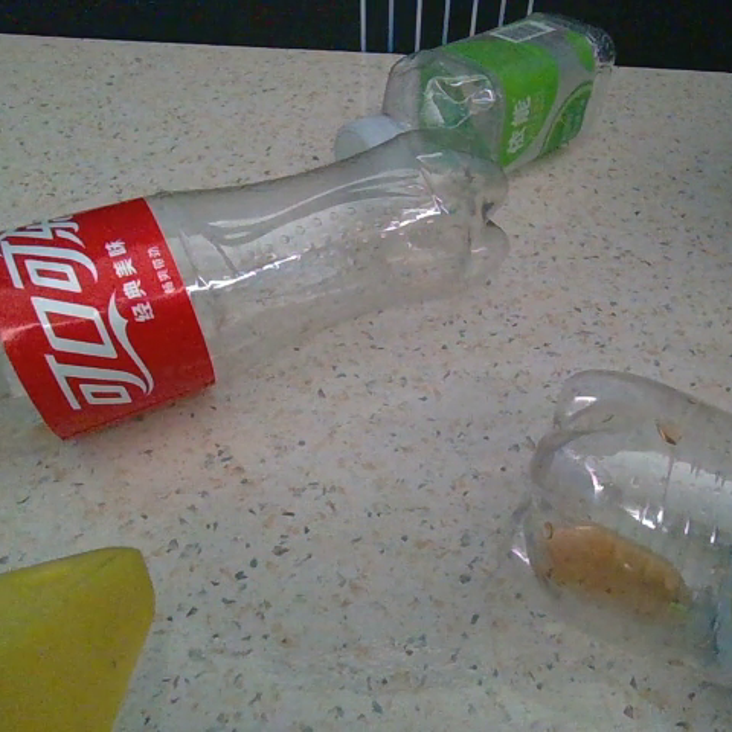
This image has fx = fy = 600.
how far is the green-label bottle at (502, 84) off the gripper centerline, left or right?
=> 25 mm right, roughly.
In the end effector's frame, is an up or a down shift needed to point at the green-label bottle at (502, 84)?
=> For pointing at the green-label bottle at (502, 84), the required vertical shift in the gripper's frame is up.
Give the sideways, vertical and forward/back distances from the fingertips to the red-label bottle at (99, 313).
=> 90 mm left, 15 mm up and 74 mm forward to reach the red-label bottle at (99, 313).
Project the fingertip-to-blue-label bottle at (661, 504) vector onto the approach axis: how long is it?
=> 36 mm in the pointing direction.
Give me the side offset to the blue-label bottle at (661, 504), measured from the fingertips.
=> From here, 49 mm right.
